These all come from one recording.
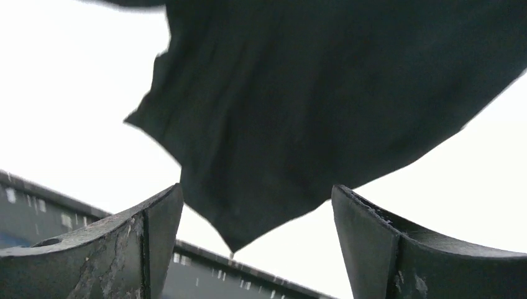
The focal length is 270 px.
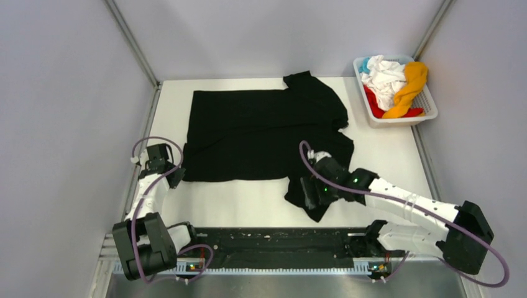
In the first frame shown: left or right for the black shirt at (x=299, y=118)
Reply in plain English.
The answer is right.
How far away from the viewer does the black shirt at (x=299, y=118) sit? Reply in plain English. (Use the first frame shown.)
Its depth is about 20.2 centimetres.
